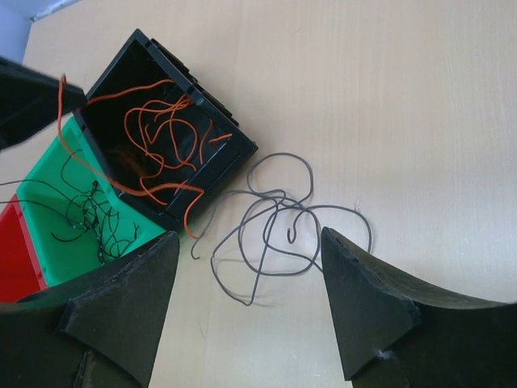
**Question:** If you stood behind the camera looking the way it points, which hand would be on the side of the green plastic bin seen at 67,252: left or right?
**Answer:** left

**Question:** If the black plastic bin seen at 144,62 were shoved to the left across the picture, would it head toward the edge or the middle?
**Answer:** the edge

